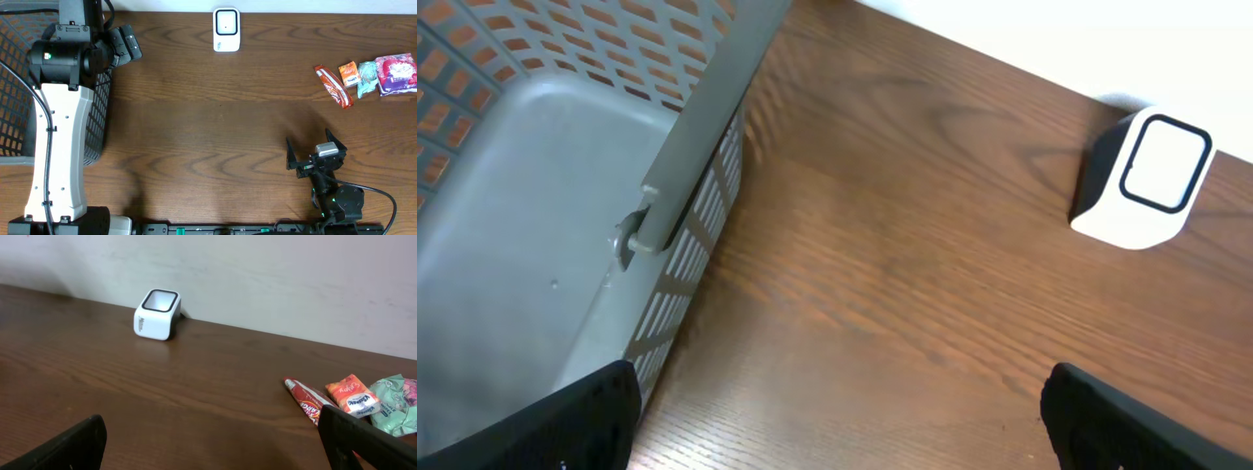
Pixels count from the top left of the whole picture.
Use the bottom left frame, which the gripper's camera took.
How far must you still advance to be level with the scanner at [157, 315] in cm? 39.6 centimeters
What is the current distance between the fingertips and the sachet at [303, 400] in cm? 30.3 centimeters
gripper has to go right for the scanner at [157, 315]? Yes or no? No
